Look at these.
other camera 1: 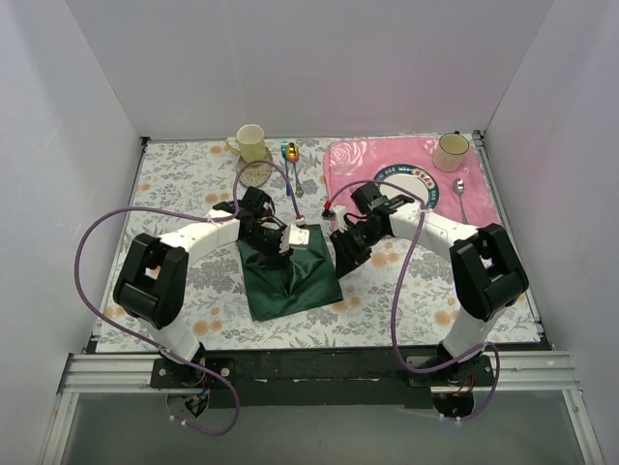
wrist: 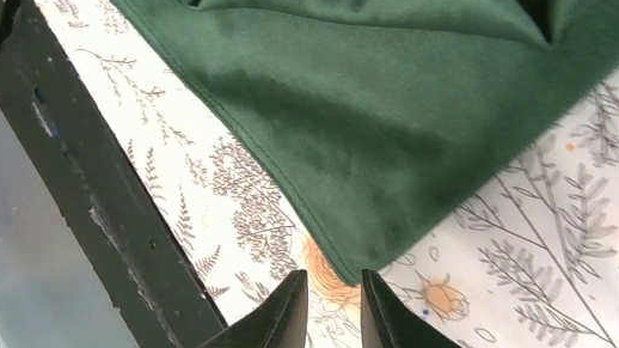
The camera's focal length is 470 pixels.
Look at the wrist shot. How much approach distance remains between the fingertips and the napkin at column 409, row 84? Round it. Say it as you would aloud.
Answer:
seven centimetres
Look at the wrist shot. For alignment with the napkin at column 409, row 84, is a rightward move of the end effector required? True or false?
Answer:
true
